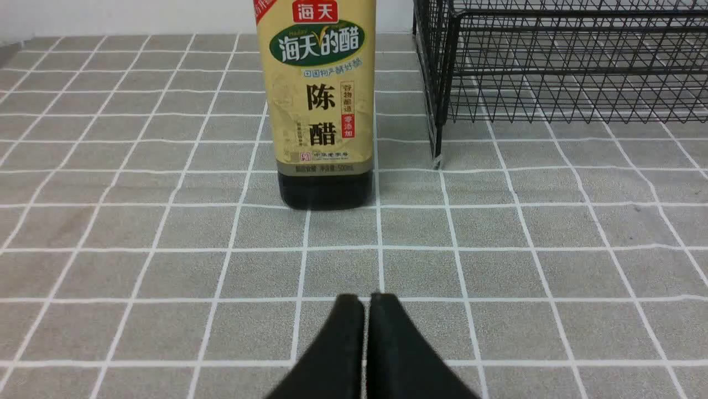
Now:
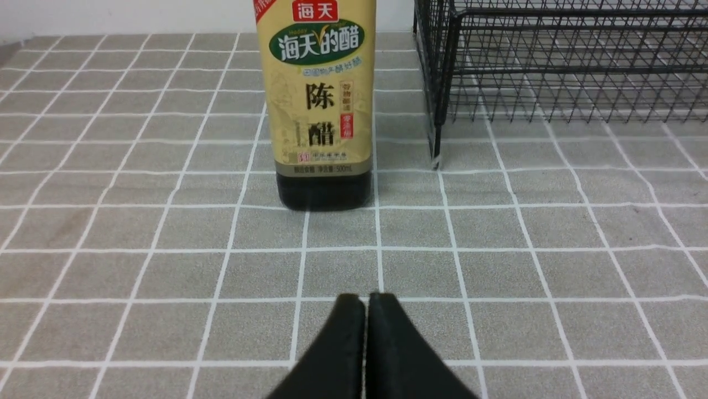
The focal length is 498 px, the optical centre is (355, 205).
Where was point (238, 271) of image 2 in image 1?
[239, 270]
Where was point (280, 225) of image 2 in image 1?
[282, 224]
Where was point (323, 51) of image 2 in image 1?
[323, 52]
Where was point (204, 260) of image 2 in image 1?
[205, 260]
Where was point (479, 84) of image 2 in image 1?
[479, 85]
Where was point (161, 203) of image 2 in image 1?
[163, 202]
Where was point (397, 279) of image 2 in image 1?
[398, 278]
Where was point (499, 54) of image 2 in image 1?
[498, 55]
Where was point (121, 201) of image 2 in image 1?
[123, 200]
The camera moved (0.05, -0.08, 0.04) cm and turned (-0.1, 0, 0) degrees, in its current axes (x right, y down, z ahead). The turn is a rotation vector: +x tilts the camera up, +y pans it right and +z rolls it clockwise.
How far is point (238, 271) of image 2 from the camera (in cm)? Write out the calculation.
Match in image 1: (239, 270)
Lens distortion: small
With the camera's turn undone = (239, 270) rotated by (0.1, 0, 0) degrees = (239, 269)
Disparity in y = 269 - 271 = -2 px, too small to triangulate
Depth by eye ~ 30.7 cm
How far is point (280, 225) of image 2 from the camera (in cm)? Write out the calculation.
Match in image 1: (282, 224)
Lens distortion: small
With the camera's turn undone = (282, 224) rotated by (0.1, 0, 0) degrees = (282, 223)
Disparity in x = 282 - 280 = 2 px, too small to triangulate
Depth by eye ~ 33.6 cm
